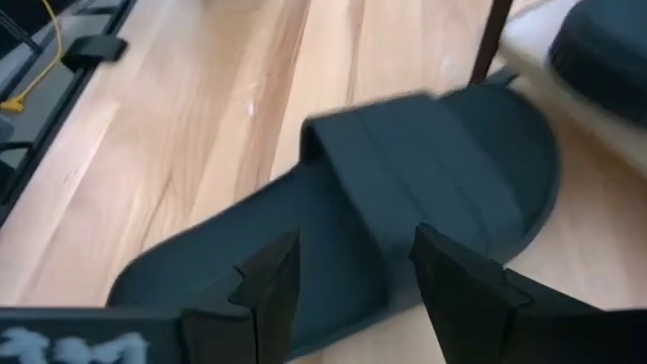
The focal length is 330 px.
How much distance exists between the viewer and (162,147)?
9.41 inches

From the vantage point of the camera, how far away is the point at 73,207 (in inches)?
8.93

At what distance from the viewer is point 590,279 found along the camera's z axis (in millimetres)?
155

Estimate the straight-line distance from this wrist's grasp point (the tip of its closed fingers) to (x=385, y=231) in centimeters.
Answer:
2.4

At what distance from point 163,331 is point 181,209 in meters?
0.192

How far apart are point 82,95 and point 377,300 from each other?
0.301 m

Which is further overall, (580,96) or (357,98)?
(357,98)

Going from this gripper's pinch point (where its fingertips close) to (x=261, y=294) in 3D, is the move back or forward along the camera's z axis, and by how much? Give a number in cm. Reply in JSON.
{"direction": "back", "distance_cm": 4.7}

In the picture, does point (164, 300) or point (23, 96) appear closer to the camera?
point (164, 300)

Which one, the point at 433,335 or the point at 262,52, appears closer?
the point at 433,335

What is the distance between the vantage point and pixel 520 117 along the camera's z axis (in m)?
0.184

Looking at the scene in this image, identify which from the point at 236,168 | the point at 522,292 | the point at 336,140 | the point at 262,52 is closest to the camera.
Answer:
the point at 522,292

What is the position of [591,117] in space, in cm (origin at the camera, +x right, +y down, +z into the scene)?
(12.8, -3.2, 15.6)

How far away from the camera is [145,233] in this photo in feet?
0.682

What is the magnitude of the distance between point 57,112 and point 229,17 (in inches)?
6.71

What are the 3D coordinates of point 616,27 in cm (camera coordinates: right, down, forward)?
(11.7, -6.3, 13.0)

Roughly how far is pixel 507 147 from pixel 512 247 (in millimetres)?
60

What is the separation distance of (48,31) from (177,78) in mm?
194

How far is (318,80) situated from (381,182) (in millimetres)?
133

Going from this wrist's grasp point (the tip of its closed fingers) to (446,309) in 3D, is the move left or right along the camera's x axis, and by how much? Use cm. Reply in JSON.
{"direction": "right", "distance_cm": 2.0}

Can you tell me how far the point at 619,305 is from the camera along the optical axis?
14.9 centimetres

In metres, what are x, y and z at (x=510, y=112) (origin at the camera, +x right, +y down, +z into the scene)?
(0.106, -0.041, 0.186)

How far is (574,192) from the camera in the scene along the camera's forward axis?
0.575 ft

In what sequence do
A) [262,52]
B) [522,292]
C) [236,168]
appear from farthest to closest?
[262,52] > [236,168] > [522,292]

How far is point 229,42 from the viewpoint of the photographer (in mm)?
281

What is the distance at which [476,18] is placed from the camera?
247 millimetres

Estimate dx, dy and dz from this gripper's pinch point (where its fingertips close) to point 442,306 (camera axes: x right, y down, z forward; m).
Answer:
(0.020, 0.013, -0.025)
